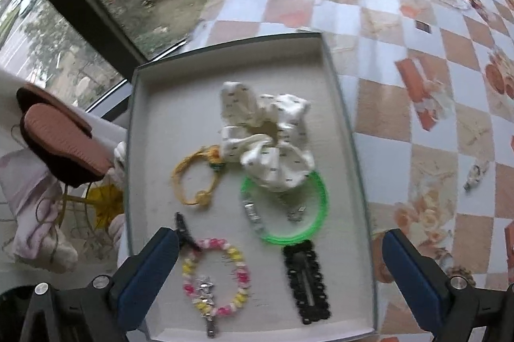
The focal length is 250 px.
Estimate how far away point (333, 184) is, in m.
0.22
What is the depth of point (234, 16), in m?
0.28
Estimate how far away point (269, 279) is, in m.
0.20
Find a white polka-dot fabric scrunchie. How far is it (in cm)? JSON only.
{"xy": [280, 166], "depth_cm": 19.6}
